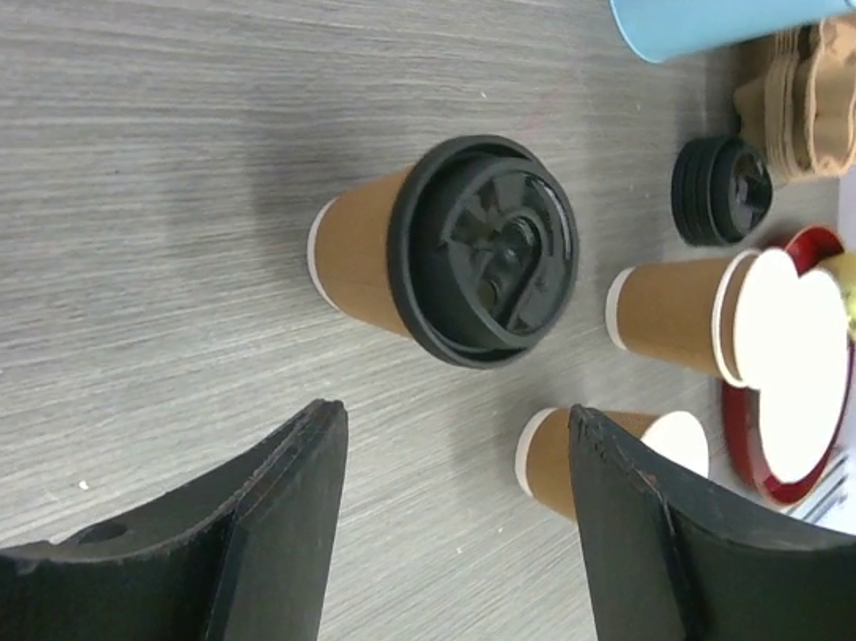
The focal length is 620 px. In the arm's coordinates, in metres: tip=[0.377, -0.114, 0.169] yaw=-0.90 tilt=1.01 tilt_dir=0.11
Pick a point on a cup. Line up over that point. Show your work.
Cup: at (448, 254)
Going straight down, the gripper lands at: (222, 357)
Error right in the picture ≈ 0.037 m
Error up in the picture ≈ 0.041 m
Picture right, in the arm's axes = (cos(yaw), sin(yaw)) = (cos(-0.90), sin(-0.90)) = (0.622, -0.783)
Picture up, in the arm's axes = (-sin(yaw), cos(yaw)) = (0.783, 0.622)
Move = error right · picture right + error up · picture up = 0.037 · (0.622, -0.783) + 0.041 · (0.783, 0.622) = (0.055, -0.003) m
New position = tip + move = (0.377, -0.114) + (0.055, -0.003) = (0.432, -0.117) m
Length of the move = √(0.055² + (-0.003)²) = 0.055 m
Lined up before moving (within 0.02 m)? 0.055 ≥ 0.02, so no
